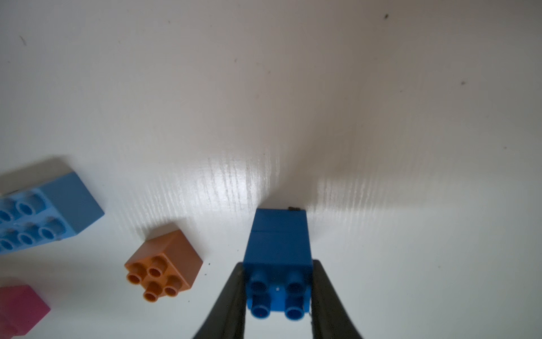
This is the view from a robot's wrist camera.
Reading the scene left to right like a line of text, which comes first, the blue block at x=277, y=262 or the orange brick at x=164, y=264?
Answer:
The orange brick.
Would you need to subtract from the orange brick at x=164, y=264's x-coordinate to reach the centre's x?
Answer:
No.
